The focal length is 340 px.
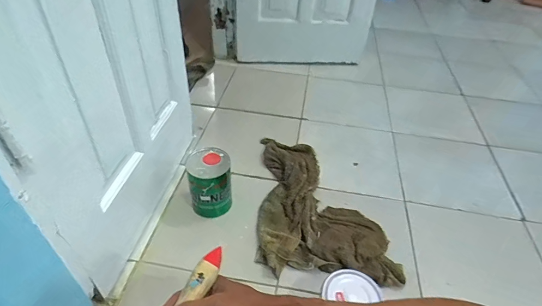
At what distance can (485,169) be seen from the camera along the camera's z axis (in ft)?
3.247

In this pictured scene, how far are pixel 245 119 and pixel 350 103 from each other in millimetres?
430

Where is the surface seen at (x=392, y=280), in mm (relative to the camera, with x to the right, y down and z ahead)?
(251, 261, 690)

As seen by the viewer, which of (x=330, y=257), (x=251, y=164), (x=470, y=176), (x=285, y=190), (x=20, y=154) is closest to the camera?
(x=20, y=154)

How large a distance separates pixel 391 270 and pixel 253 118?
642mm

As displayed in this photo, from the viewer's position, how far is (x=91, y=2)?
493mm

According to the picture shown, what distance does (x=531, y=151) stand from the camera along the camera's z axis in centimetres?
105.9

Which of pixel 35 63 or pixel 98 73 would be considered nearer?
pixel 35 63

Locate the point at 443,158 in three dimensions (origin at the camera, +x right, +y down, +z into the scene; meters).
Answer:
(0.519, 0.016, 1.012)

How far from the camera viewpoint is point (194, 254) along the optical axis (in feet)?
2.831

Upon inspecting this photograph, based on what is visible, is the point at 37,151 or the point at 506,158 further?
the point at 506,158

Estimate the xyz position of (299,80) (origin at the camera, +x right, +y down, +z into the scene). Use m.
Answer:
(0.117, -0.298, 1.374)

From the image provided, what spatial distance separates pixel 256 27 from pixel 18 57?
1002 millimetres

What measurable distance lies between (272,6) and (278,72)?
0.815 feet

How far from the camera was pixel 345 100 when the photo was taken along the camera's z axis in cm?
130.4

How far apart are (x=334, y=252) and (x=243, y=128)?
23.25 inches

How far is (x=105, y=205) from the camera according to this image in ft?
1.941

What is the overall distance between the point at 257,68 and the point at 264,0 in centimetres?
25.9

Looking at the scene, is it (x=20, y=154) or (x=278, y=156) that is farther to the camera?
(x=278, y=156)

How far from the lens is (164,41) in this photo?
74.4 centimetres

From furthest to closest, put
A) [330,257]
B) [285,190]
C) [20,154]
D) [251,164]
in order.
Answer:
[251,164] > [285,190] > [330,257] > [20,154]

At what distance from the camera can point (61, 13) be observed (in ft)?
1.418

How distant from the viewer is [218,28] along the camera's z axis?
1.321 meters
